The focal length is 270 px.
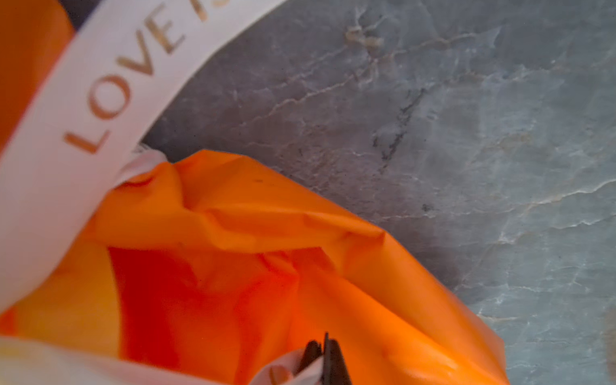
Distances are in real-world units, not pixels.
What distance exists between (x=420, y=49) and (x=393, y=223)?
0.071 m

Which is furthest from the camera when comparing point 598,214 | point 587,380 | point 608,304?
point 587,380

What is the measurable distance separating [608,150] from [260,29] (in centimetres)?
15.5

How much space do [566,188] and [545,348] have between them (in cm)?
14.7

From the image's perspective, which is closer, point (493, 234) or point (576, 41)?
point (576, 41)

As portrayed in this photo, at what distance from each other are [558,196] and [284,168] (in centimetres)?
13.3

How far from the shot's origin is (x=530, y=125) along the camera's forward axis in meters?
0.108

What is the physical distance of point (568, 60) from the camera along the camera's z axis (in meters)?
0.097

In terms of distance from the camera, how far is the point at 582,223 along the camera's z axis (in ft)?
0.445

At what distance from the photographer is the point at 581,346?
0.198 m

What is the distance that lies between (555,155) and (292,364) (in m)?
0.136

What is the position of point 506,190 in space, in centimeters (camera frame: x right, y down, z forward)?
(9.4, -0.1, 12.4)

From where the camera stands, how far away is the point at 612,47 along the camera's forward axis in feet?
0.311

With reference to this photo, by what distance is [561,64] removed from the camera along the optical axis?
0.097 meters

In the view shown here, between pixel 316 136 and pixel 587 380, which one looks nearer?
pixel 316 136

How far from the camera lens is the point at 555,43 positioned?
0.307 ft

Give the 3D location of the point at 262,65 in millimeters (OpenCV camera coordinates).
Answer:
(-15, -41, 96)

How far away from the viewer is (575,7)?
3.48 inches

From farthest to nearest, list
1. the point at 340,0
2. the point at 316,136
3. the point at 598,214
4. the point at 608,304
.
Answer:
the point at 608,304, the point at 598,214, the point at 316,136, the point at 340,0

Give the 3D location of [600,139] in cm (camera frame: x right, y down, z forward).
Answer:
(12.8, -2.2, 11.2)

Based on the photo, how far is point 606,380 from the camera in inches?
9.07

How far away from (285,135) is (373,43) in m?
0.044

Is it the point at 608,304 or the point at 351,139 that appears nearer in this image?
the point at 351,139
